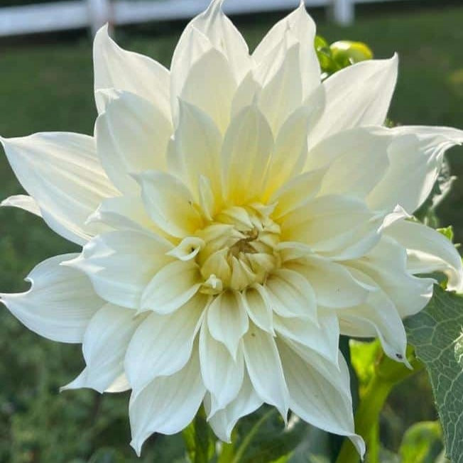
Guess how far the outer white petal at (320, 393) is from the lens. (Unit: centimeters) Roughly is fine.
49 centimeters
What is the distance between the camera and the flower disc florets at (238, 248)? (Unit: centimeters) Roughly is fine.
53 centimeters
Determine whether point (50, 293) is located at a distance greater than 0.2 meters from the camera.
yes
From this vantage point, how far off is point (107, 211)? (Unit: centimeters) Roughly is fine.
48 centimeters
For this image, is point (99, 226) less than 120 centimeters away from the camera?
yes
